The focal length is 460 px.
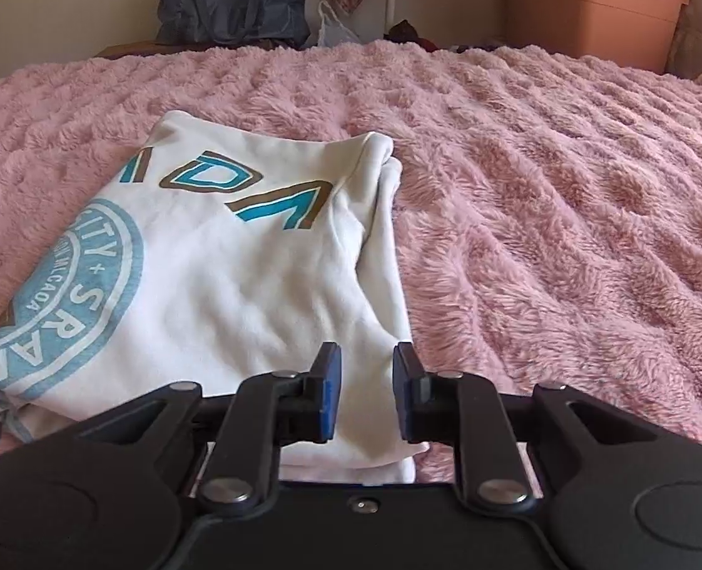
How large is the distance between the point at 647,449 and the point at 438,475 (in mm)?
144

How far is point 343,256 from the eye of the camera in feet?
0.85

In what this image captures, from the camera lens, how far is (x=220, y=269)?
256mm

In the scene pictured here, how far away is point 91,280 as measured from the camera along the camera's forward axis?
0.22 m

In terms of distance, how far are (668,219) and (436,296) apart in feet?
0.86

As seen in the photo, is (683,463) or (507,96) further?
(507,96)

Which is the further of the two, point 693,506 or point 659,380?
point 659,380

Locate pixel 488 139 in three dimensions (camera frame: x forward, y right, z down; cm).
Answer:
(43.7, 13.8, -14.5)

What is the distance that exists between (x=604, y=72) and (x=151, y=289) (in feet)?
2.98

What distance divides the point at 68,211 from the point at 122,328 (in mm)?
224

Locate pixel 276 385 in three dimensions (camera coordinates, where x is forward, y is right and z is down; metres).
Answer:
(0.093, -0.015, 0.021)

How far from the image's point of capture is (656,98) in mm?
621

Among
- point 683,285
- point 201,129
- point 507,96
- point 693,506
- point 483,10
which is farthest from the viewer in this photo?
point 483,10

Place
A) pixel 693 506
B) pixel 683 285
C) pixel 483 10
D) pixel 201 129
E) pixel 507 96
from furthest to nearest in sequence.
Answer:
pixel 483 10 → pixel 507 96 → pixel 201 129 → pixel 683 285 → pixel 693 506

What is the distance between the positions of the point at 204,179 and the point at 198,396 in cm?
26.9

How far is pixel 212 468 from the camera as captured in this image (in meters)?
0.06

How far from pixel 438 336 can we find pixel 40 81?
868mm

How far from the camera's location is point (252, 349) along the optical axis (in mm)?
220

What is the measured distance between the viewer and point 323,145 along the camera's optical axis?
390mm

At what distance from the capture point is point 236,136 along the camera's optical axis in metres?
0.40

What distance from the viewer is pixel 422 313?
0.914ft

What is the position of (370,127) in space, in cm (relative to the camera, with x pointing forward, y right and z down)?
(46.1, 2.0, -16.2)

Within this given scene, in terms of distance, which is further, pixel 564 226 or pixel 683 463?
pixel 564 226
